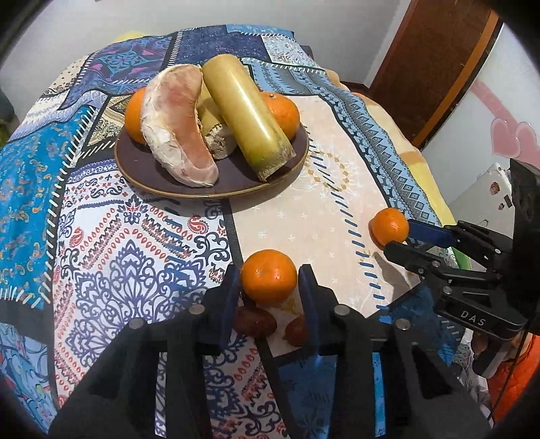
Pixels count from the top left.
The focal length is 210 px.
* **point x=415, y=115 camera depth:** 136.8 centimeters
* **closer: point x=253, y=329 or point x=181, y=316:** point x=181, y=316
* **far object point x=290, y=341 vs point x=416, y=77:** point x=416, y=77
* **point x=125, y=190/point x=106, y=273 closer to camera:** point x=106, y=273
